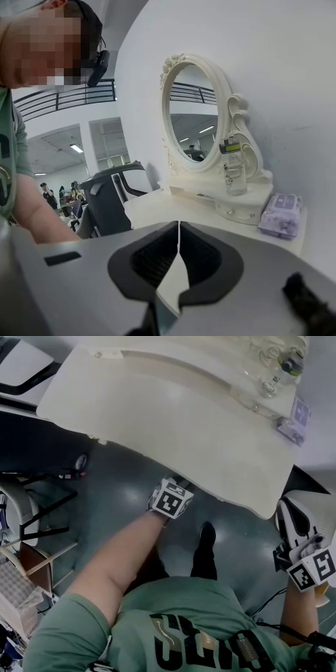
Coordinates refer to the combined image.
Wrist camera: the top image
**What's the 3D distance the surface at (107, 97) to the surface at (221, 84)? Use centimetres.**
345.3 cm.

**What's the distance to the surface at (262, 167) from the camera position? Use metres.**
0.306 m.

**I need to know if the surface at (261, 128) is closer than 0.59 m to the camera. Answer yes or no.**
Yes.

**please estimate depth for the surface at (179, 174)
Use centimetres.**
78.7 cm.

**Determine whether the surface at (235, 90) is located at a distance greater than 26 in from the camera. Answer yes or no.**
No.

